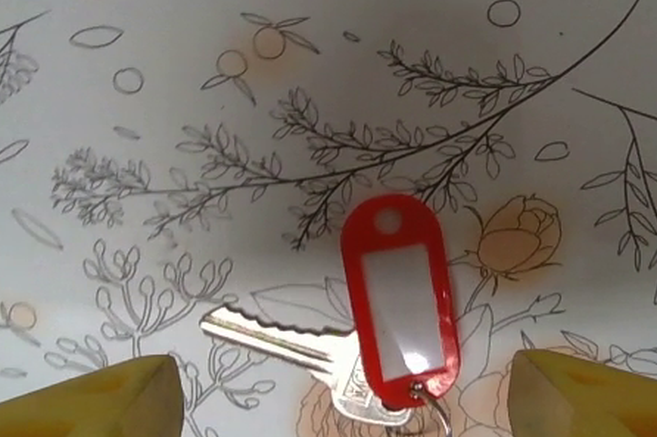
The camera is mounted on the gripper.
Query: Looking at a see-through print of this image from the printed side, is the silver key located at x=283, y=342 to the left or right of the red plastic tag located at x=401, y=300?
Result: left
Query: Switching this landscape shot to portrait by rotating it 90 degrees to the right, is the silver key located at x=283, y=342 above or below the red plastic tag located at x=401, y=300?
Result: above
